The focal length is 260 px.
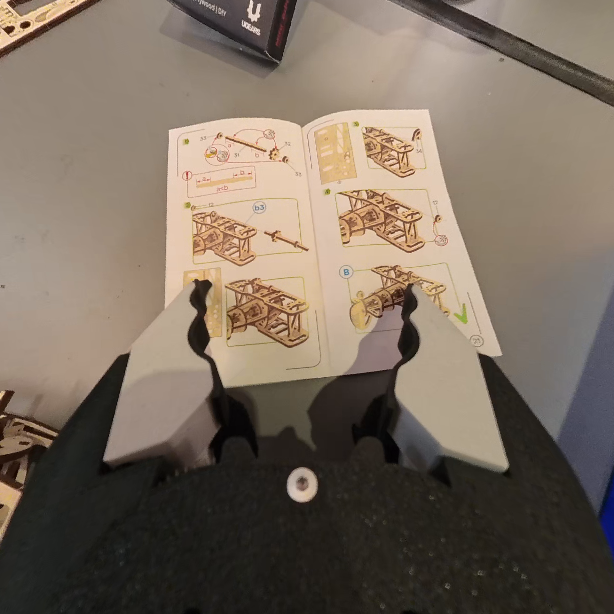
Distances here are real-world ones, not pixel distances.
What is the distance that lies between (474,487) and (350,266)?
116 mm

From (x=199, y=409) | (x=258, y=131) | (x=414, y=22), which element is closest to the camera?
(x=199, y=409)

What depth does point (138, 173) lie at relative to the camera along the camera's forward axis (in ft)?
0.549

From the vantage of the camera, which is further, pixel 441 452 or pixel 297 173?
pixel 297 173

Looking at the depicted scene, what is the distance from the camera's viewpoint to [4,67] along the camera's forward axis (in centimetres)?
18.8

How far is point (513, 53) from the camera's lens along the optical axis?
19.2 cm

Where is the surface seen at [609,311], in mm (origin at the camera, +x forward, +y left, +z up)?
(145, -170, -3)

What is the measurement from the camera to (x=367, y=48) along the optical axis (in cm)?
19.3

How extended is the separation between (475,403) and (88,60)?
0.317 metres

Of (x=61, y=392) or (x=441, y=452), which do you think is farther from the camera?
(x=61, y=392)

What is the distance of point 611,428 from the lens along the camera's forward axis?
0.131 m

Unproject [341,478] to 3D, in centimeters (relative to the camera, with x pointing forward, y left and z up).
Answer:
(5.0, -0.7, -3.4)

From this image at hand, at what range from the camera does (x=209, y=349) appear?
0.461 ft

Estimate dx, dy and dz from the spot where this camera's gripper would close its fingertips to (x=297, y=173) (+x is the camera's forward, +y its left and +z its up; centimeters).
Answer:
(1.3, 0.5, 7.0)

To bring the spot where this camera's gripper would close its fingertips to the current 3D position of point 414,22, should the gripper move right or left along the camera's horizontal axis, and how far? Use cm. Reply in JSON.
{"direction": "right", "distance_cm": 8.4}

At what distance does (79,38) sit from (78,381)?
0.834 ft

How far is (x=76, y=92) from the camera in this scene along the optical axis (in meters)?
0.183

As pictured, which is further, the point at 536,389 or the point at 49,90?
the point at 49,90

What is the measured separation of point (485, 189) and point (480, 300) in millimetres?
75

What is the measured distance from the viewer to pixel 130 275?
5.94 inches

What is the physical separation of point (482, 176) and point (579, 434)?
6.12 inches

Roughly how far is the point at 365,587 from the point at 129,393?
0.070m

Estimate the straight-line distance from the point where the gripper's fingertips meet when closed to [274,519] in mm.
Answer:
119

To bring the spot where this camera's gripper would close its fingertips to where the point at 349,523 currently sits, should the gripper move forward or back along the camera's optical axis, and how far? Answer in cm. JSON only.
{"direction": "back", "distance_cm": 10.8}

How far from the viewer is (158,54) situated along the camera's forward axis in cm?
19.1

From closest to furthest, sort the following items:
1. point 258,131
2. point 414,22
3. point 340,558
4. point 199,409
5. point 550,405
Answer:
point 340,558 → point 199,409 → point 550,405 → point 258,131 → point 414,22

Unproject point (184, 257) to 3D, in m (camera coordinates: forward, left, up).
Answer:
(0.153, 0.073, 0.030)
